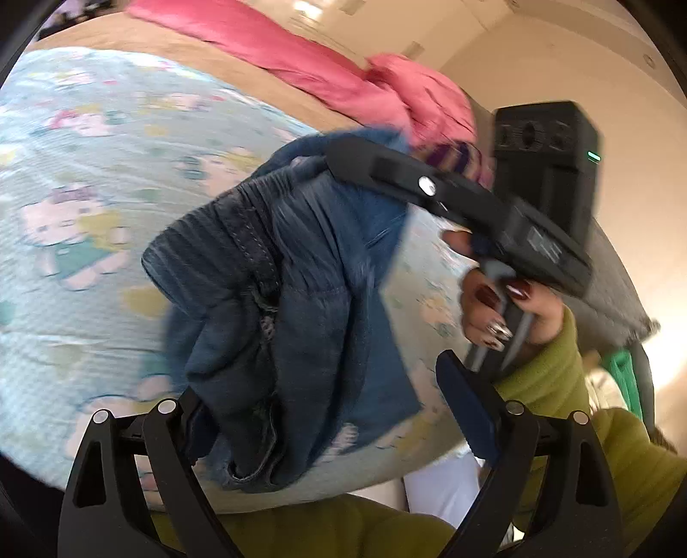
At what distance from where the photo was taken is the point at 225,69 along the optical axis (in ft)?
1.461

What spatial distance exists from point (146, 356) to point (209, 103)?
1.312 ft

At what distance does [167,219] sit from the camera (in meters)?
0.188

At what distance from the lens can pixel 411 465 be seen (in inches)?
8.47

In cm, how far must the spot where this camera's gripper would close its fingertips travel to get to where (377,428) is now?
11.5

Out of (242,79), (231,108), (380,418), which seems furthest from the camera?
(242,79)

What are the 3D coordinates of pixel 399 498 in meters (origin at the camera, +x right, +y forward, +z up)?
(0.214, 0.708, -0.787)

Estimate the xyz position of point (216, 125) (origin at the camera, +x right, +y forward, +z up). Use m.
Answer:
(-0.178, 0.299, 0.226)

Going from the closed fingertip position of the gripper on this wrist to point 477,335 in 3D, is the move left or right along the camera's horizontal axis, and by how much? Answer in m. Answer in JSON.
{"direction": "right", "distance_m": 0.094}

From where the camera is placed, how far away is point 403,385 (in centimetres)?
23.3

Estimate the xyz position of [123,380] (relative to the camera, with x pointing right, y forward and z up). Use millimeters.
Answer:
(-130, 110, -59)

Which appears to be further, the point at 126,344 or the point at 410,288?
the point at 410,288

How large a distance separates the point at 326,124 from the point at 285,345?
643 millimetres

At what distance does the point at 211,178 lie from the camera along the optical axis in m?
0.245

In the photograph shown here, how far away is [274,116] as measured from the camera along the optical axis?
425mm

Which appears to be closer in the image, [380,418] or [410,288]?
[380,418]

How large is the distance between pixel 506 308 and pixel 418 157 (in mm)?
952

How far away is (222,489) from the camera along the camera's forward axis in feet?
0.384

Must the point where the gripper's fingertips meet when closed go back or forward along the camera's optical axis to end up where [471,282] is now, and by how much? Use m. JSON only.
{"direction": "forward", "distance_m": 0.032}

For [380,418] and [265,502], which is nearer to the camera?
[265,502]

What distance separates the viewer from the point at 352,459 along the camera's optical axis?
180 millimetres

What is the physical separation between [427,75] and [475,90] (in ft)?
5.662

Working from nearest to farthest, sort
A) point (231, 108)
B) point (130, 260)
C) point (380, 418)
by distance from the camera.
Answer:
1. point (130, 260)
2. point (380, 418)
3. point (231, 108)

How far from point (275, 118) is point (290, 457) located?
0.517m

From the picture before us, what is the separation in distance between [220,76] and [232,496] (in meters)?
0.697

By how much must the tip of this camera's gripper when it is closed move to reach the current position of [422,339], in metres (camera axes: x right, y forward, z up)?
(0.104, 0.190, -0.037)

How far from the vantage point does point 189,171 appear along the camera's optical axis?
0.229 metres
